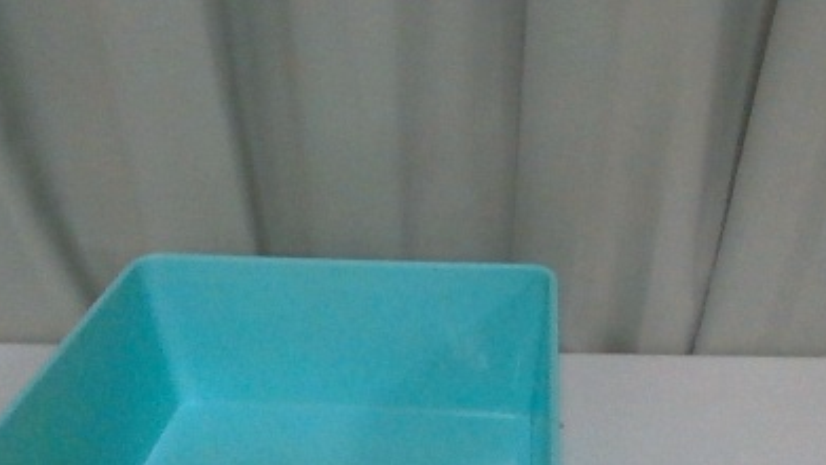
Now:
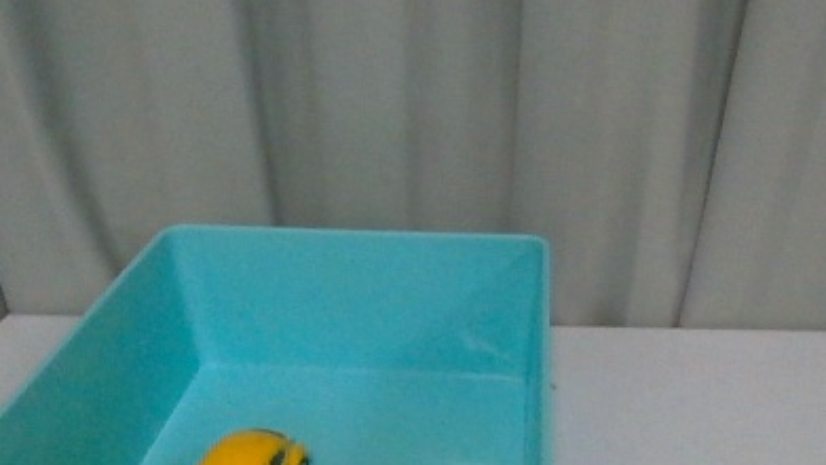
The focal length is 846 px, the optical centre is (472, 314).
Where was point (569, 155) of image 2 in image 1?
[577, 173]
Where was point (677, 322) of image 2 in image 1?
[692, 348]
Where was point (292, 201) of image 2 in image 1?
[276, 221]
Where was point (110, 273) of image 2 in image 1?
[83, 299]
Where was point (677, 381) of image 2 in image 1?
[694, 416]
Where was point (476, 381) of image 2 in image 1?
[477, 419]
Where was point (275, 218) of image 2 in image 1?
[258, 240]
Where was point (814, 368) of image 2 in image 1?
out of view
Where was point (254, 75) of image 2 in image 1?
[232, 88]
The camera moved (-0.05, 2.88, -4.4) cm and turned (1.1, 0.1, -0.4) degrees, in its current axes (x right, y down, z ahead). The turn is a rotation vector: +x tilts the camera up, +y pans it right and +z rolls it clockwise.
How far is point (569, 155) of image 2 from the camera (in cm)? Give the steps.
Match in image 1: (577, 173)
Lens distortion: small
Corrected for the turn = (577, 173) rotated by (-1.1, -0.1, 0.4) degrees = (576, 190)
Shift in y = 190 − 155 = 35 px
Pixels from centre = 190 − 314 = -124 px
Depth = (focal length × move down − pixels from centre × move ahead) / shift = (846 × 2.88 − (-124) × (-4.4)) / 35 = (2436.48 − 545.6) / 35 = 1890.88 / 35 = 54.0 cm
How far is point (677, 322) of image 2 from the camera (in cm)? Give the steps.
Match in image 1: (692, 348)
Lens distortion: small
Corrected for the turn = (692, 348) rotated by (-1.1, -0.1, 0.4) degrees = (690, 366)
Shift in y = 366 − 322 = 44 px
Pixels from centre = 366 − 314 = 52 px
Depth = (focal length × move down − pixels from centre × move ahead) / shift = (846 × 2.88 − 52 × (-4.4)) / 44 = (2436.48 − (-228.8)) / 44 = 2665.28 / 44 = 60.6 cm
